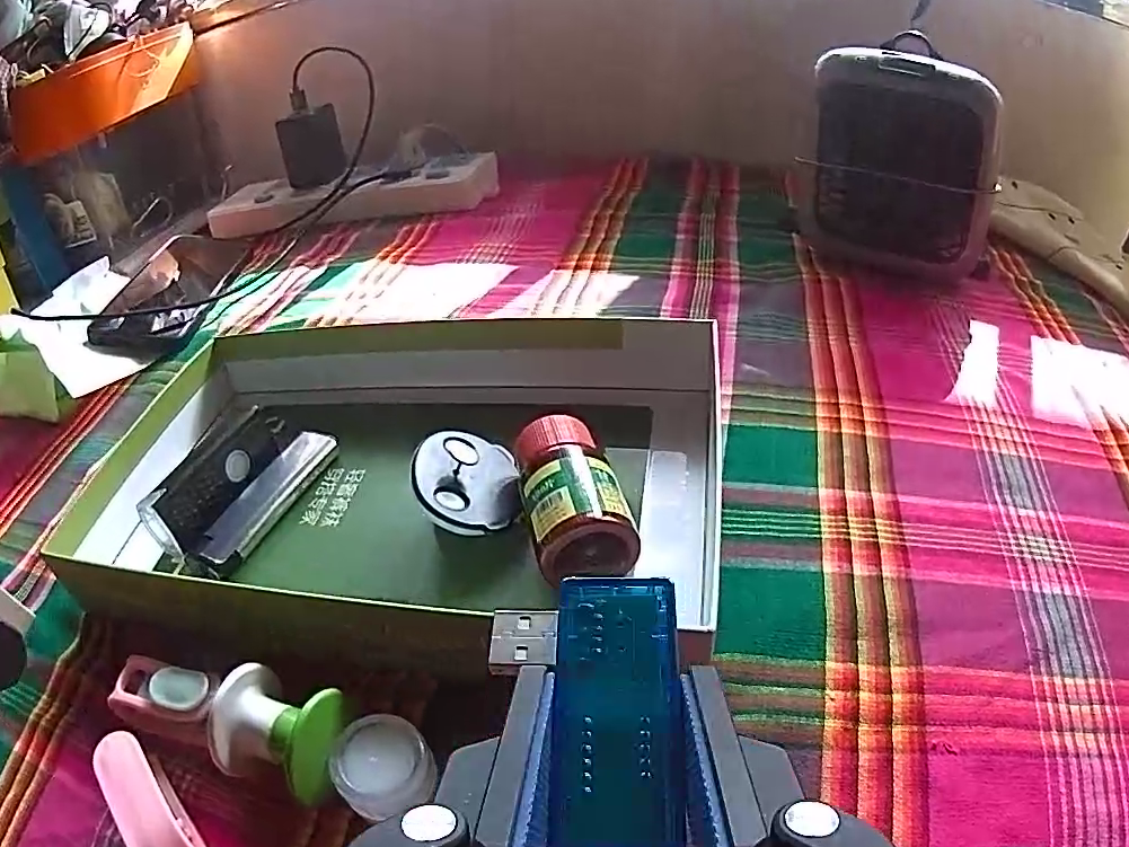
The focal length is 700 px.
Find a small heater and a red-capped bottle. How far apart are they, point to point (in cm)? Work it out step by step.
Small heater: at (902, 160), depth ≈ 32.6 cm
Red-capped bottle: at (578, 499), depth ≈ 20.5 cm
Difference across the image ≈ 25.9 cm
Depth difference = 32.6 - 20.5 = 12.1 cm
Distance = √(difference across the image² + depth difference²) = √(25.9² + 12.1²) = 28.6 cm
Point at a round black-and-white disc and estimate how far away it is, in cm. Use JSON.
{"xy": [459, 482], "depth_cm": 23.4}
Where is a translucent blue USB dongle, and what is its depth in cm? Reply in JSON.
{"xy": [617, 718], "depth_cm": 11.3}
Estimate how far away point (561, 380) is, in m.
0.294
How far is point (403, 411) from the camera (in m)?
0.294
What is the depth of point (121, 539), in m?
0.240
